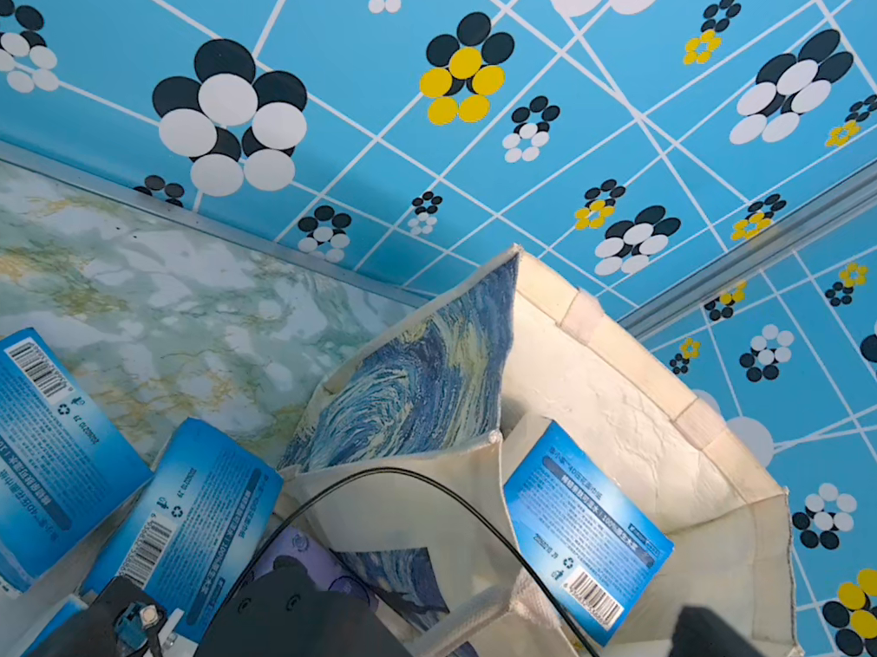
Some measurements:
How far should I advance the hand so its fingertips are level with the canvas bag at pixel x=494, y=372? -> 24.2 cm.
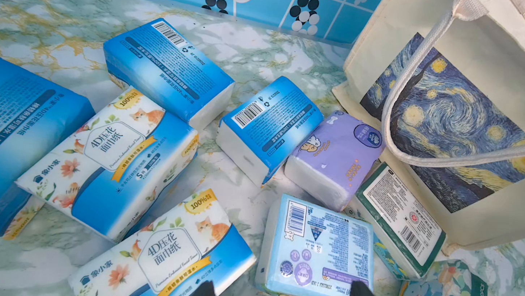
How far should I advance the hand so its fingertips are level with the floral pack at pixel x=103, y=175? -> 13.1 cm.
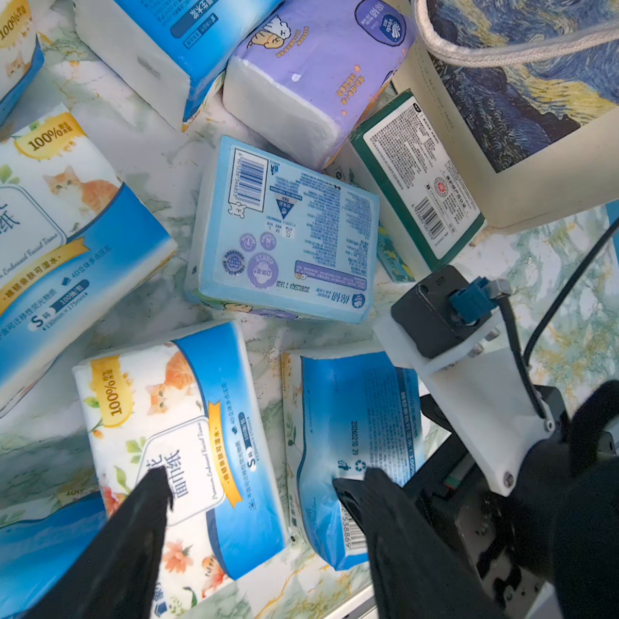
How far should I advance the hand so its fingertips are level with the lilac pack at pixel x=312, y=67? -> 22.9 cm.
